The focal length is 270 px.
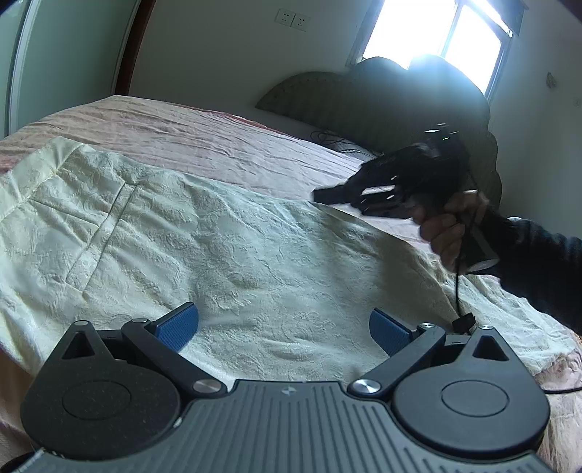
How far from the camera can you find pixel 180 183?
22.5cm

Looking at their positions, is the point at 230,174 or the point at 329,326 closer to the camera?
the point at 329,326

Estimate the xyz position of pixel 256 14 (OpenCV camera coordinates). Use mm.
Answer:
(-159, -1171, 1011)

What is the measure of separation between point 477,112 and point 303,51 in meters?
1.26

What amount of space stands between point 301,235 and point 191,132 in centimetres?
31.2

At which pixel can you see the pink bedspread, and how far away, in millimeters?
[204, 142], 404 millimeters

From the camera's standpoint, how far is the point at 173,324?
106 millimetres

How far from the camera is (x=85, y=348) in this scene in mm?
69

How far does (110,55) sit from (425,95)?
5.647 feet

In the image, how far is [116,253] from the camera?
0.15 meters

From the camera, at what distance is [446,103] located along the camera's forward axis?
4.377ft

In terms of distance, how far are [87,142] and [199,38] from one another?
1.22m

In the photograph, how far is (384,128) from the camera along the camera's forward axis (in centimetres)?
140.4

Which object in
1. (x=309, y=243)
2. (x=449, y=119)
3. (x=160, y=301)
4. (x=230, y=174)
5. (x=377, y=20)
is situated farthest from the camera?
(x=449, y=119)

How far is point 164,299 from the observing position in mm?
143

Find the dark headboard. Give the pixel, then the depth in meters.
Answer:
(382, 98), 1.302 meters

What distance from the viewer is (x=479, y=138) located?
1501 millimetres

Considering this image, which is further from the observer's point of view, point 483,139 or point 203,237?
point 483,139

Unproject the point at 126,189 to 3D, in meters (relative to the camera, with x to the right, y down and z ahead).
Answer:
(-0.130, -0.043, 0.188)

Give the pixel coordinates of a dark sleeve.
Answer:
[538,266]
